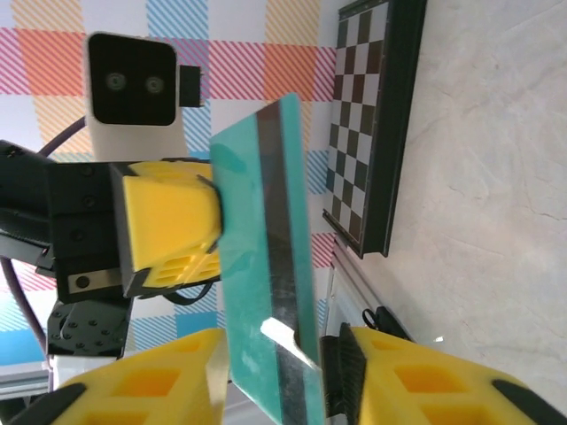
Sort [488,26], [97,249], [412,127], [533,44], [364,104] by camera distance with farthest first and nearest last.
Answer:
[364,104] > [412,127] > [488,26] > [533,44] > [97,249]

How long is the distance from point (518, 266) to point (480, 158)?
0.109 meters

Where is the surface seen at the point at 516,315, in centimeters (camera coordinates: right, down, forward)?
(21.2, 9.1, 30.7)

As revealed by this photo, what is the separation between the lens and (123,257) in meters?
0.140

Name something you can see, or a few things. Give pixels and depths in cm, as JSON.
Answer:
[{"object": "teal credit card", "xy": [264, 257], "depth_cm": 9.5}]

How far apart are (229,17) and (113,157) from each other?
44.1cm

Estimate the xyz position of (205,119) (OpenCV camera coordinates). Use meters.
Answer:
(-0.122, -0.157, 0.576)

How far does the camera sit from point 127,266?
135 mm

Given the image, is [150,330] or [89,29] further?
[150,330]

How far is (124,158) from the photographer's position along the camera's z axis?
179mm

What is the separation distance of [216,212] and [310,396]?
0.201 ft

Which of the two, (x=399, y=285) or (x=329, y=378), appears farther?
(x=399, y=285)

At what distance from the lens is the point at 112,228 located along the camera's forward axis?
0.169m

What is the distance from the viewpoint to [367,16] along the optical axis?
1.524 ft

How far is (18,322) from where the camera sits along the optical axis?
26.04 inches

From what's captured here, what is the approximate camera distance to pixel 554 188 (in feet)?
0.883

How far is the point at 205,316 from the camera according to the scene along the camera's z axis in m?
0.701

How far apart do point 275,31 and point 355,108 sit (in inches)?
7.13
